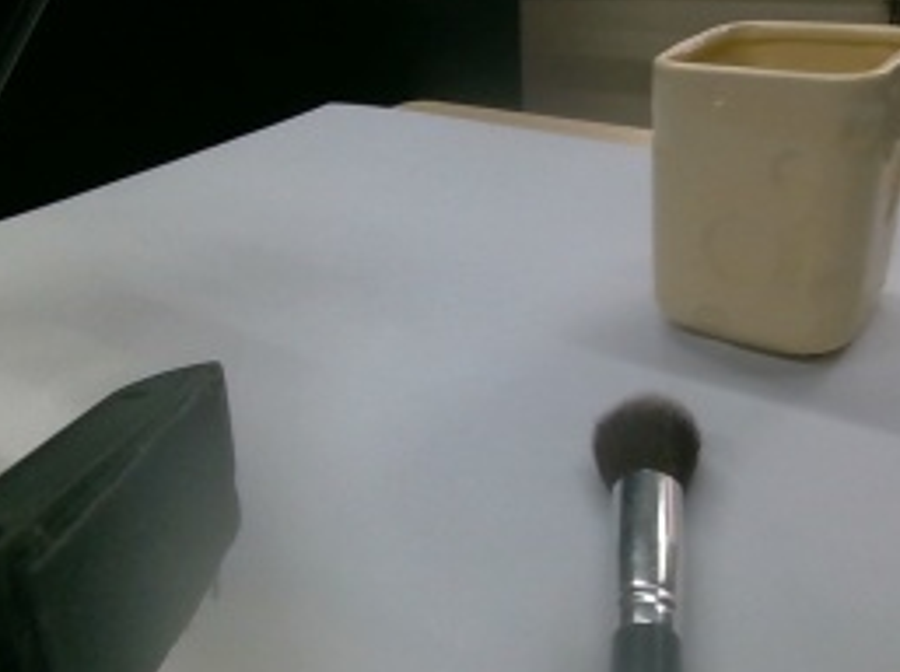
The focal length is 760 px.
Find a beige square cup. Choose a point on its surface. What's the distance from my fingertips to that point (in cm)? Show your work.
Where the fingertips would meet: pixel (587, 382), depth: about 11.2 cm
Beige square cup: pixel (782, 96), depth: about 24.2 cm
Forward = object depth - fingertip depth = 24.2 - 11.2 = 13.0 cm
Right of the fingertips: about 7.3 cm
Down from the fingertips: about -8.3 cm
Total distance = sqrt(forward^2 + right^2 + down^2) = sqrt(13.0^2 + 7.3^2 + (-8.3)^2) = 17.1 cm
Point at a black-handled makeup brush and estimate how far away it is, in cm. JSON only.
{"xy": [646, 432], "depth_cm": 22.8}
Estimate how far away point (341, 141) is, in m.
0.59
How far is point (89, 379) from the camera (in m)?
0.33
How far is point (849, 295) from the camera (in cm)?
27.6
